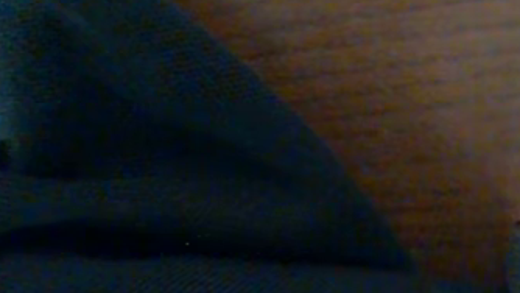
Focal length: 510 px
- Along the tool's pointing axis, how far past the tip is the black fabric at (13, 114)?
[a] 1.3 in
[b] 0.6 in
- b
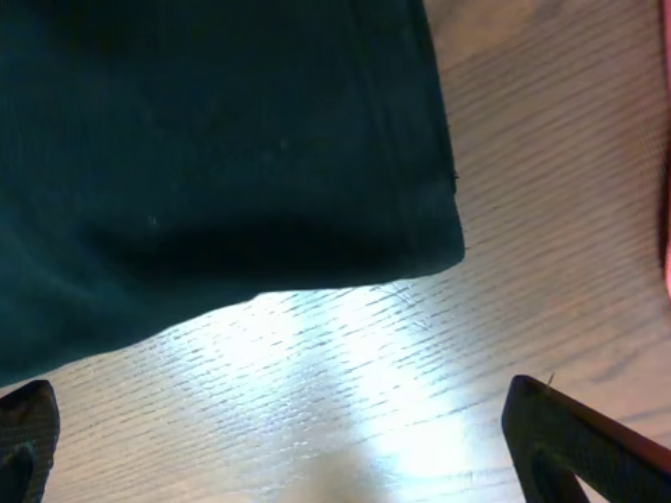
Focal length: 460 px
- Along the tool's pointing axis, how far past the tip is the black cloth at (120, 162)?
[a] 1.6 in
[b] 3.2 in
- b
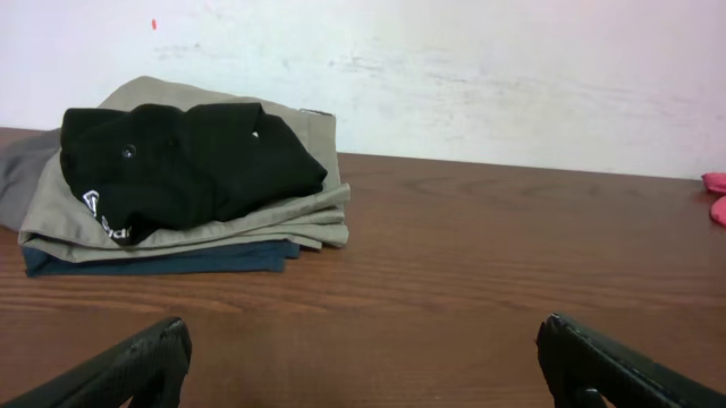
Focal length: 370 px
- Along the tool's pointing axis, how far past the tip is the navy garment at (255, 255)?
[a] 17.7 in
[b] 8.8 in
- b
